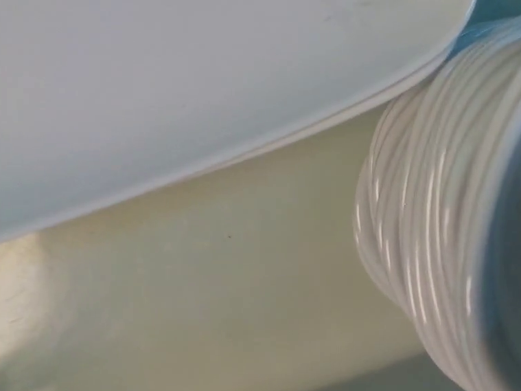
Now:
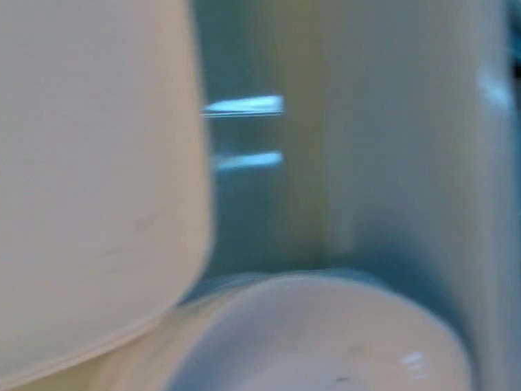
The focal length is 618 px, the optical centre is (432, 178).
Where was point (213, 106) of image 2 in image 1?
out of view
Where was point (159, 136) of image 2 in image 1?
out of view
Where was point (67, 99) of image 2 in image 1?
out of view
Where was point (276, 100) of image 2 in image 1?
out of view
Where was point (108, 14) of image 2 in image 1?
out of view
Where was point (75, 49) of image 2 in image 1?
out of view
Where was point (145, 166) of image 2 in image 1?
out of view
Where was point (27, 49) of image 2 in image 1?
out of view
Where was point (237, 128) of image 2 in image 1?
out of view
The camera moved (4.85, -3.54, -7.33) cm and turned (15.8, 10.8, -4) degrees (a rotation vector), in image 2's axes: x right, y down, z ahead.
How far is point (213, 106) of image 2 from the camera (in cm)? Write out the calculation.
Same point in image 1: out of view, so can't triangulate
Depth by eye ≈ 31.9 cm
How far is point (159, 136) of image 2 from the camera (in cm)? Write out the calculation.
Same point in image 1: out of view, so can't triangulate
Depth by eye ≈ 27.2 cm
